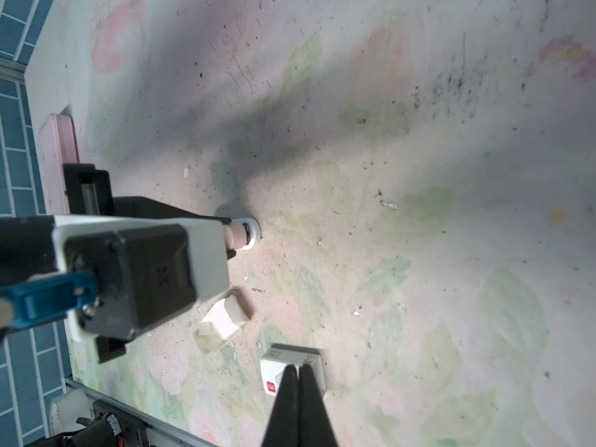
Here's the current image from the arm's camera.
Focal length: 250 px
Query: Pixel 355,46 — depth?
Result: About 0.179 m from the camera.
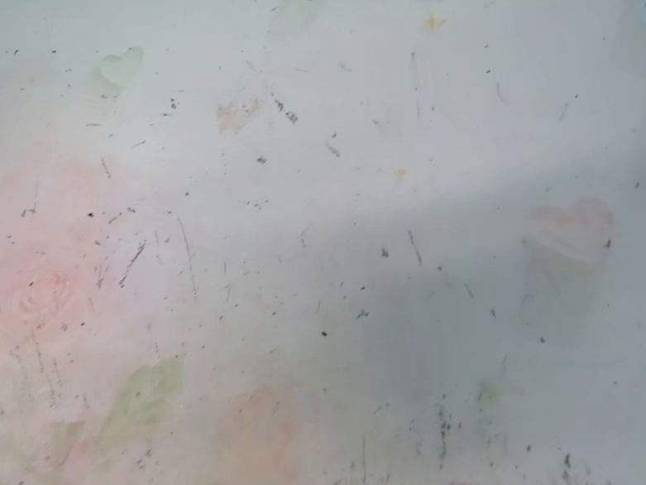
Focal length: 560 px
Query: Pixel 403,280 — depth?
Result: About 0.282 m from the camera.
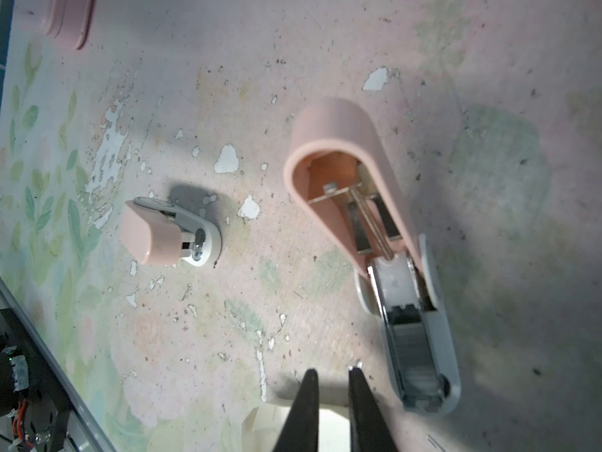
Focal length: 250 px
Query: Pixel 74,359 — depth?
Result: About 0.278 m from the camera.
